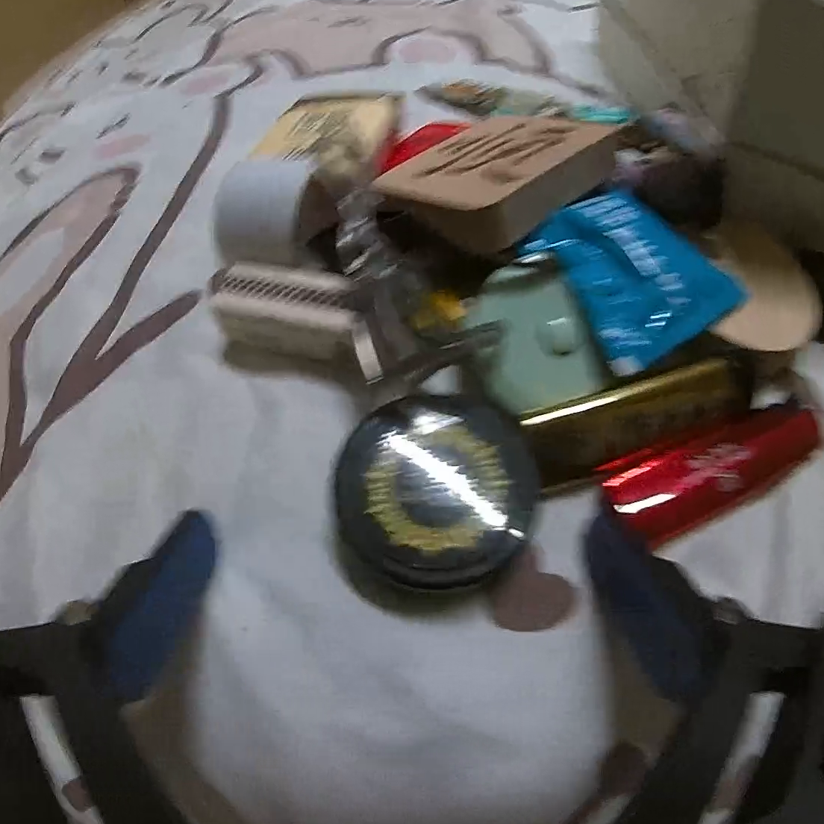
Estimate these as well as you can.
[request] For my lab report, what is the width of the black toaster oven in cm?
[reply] Not found
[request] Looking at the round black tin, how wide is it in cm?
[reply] 4.6 centimeters
